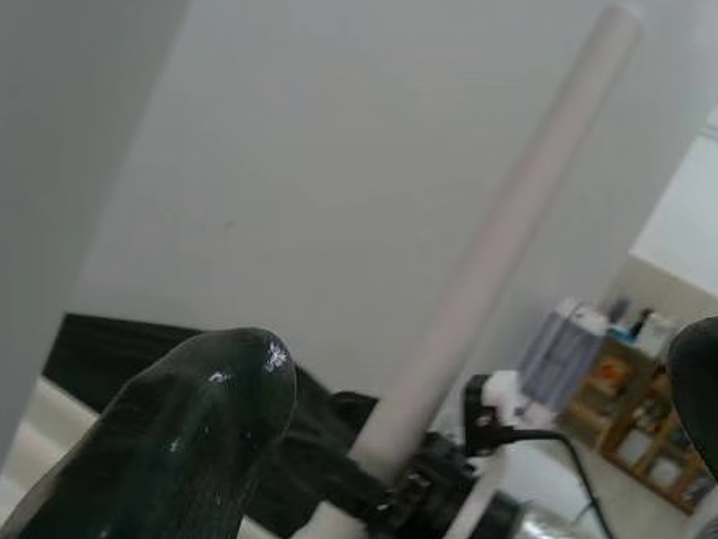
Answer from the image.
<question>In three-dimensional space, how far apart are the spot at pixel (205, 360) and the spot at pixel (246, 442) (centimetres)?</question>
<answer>1.1</answer>
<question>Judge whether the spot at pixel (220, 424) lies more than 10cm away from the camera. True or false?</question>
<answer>false</answer>
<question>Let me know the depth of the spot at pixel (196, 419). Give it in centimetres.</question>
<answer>7.0</answer>
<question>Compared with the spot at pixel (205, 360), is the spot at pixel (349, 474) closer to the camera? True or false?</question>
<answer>false</answer>
